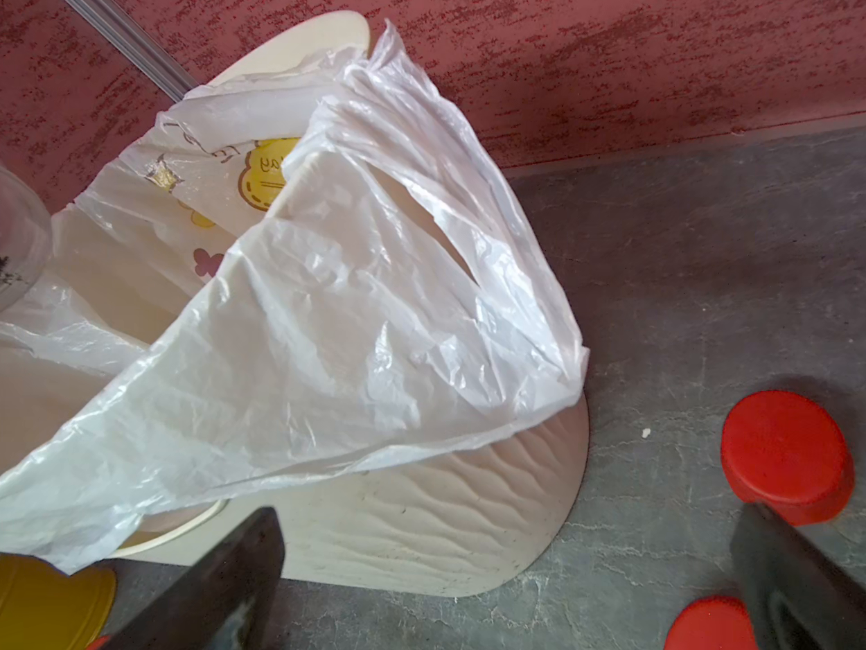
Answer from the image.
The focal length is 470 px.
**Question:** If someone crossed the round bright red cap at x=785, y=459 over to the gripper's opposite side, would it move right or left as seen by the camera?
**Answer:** left

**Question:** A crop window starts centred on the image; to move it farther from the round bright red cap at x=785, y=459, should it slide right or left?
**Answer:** left

